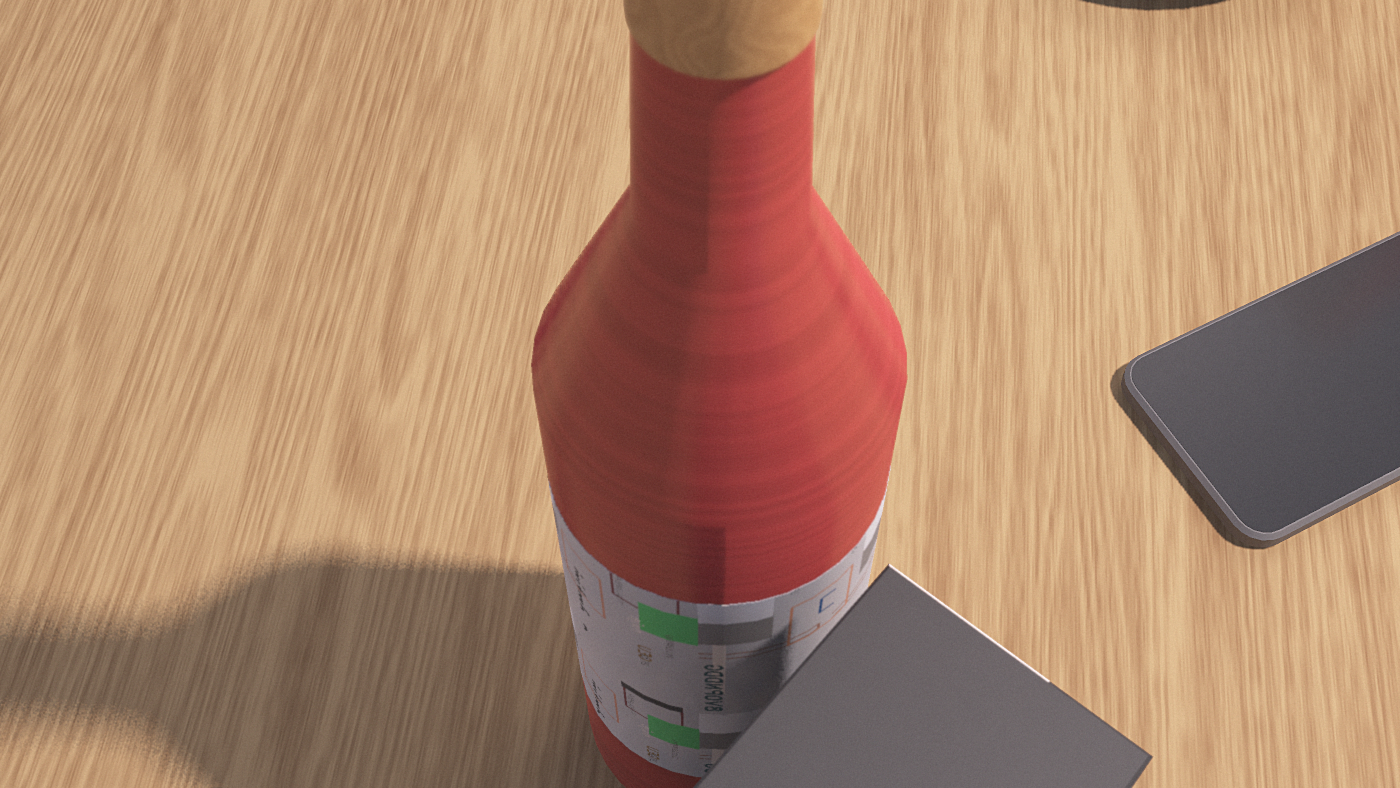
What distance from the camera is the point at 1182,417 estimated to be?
531 millimetres

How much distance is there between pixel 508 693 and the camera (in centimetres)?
49.1

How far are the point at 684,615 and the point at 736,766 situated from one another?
46 mm

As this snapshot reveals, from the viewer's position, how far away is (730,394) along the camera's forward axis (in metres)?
0.294

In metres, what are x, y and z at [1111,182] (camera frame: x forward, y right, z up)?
(0.592, 0.149, 0.076)

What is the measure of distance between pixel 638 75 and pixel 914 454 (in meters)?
0.300

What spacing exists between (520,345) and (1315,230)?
0.283 meters

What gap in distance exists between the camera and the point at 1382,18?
63.4 cm

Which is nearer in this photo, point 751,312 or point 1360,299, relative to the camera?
point 751,312

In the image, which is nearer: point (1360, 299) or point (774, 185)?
point (774, 185)

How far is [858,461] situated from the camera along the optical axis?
0.316 meters

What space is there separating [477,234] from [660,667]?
0.247 metres

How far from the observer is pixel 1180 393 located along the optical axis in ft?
1.756

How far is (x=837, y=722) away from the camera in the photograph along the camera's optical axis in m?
0.314

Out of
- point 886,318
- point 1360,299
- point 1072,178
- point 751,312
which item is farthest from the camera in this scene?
point 1072,178

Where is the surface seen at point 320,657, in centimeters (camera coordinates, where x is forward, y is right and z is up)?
(49.7, -11.5, -8.0)

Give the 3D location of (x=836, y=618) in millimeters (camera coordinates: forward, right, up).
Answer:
(375, 31, -51)

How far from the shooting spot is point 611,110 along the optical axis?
61.1cm

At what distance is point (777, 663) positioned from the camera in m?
0.375

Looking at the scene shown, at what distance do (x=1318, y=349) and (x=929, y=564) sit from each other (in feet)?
0.503

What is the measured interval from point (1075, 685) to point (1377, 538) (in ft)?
0.368

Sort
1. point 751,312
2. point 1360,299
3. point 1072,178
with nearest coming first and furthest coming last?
point 751,312 < point 1360,299 < point 1072,178
